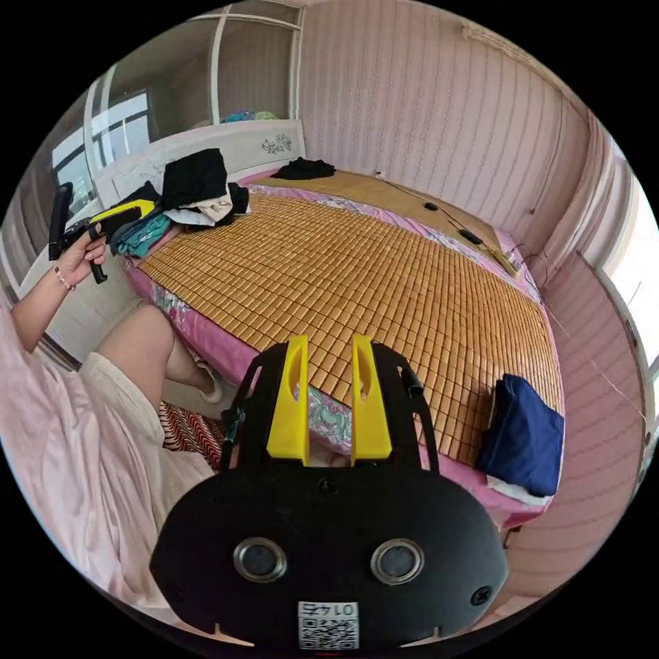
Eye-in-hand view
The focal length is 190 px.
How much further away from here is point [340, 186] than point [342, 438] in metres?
That's about 0.746 m.

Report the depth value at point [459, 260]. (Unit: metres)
0.656 m, roughly.

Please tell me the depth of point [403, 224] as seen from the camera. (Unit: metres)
Its depth is about 0.768 m.

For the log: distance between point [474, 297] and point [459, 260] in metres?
It comes to 0.230 m.

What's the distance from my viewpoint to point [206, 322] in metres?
About 0.397 m from the camera.

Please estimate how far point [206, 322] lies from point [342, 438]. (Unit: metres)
About 0.387 m, straight-line.

